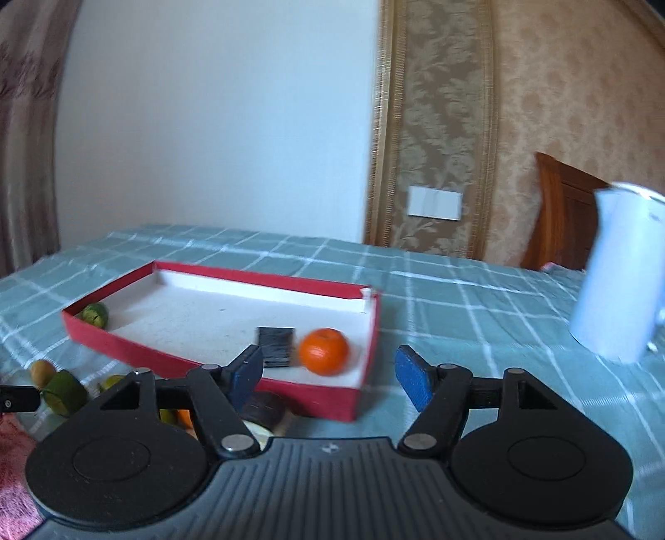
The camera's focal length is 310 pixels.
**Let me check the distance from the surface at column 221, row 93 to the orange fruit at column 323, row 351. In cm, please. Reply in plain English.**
Measured in 3D, the distance from the surface at column 221, row 93 to the orange fruit at column 323, row 351 is 91.8 centimetres.

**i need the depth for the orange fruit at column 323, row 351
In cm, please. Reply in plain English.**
From the viewpoint of this photo, the orange fruit at column 323, row 351 is 25.0 centimetres away.

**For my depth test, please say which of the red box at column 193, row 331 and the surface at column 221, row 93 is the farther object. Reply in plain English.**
In this photo, of the red box at column 193, row 331 and the surface at column 221, row 93, the more distant one is the surface at column 221, row 93.

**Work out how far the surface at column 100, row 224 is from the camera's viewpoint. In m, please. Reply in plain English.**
Relative to the camera, the surface at column 100, row 224 sits at a depth of 0.924 metres.

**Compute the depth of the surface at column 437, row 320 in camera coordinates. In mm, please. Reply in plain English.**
Relative to the camera, the surface at column 437, row 320 sits at a depth of 377 millimetres.

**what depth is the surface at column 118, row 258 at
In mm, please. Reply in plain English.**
Measured from the camera, the surface at column 118, row 258 is 496 millimetres away.

